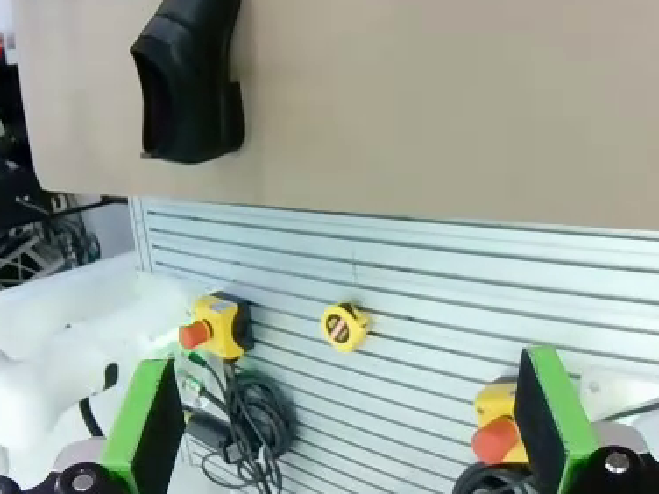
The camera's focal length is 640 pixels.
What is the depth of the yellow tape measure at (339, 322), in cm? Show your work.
Physical span ≈ 6.1 cm
Edges: (325, 310), (361, 341)
Span in pixels = √((361 − 325)² + (341 − 310)²) = 48 px
Depth = focal length × physical span / span in pixels = 640 × 6.1 / 48 = 81.3 cm
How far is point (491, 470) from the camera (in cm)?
65.5
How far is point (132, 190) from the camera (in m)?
0.811
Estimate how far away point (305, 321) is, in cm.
85.3
